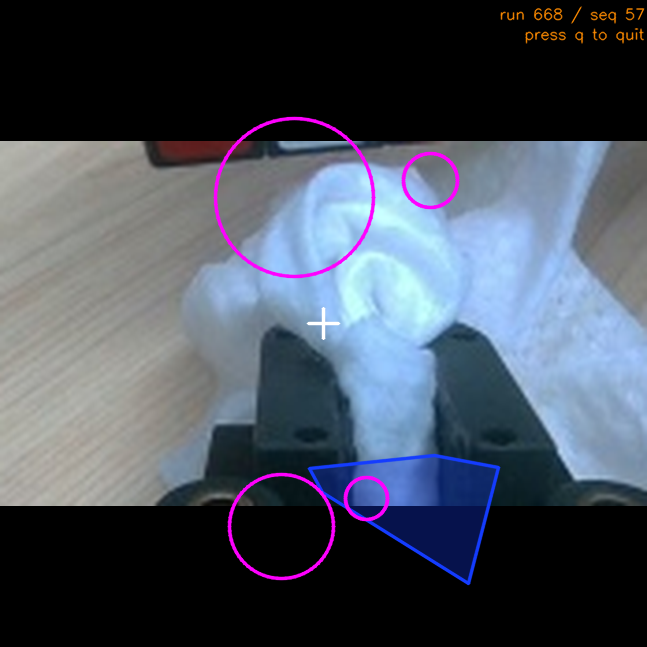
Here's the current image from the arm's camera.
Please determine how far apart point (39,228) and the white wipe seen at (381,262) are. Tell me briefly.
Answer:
About 4.9 in.
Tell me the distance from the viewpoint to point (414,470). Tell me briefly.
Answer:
Close to 3.3 in.
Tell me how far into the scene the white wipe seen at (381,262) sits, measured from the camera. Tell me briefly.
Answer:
Looks like 4.0 in.
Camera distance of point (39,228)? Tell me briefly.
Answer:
Roughly 7.8 in from the viewpoint.
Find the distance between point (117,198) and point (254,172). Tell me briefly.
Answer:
Looks like 1.4 in.
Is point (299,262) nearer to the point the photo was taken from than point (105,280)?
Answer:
Yep.
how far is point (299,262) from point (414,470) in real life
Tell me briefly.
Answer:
I'd say 1.2 in.
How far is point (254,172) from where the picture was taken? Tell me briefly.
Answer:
Depth: 8.2 in.
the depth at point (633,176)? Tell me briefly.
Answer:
It's about 8.1 in away.
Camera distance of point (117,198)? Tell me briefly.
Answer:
I'd say 8.0 in.
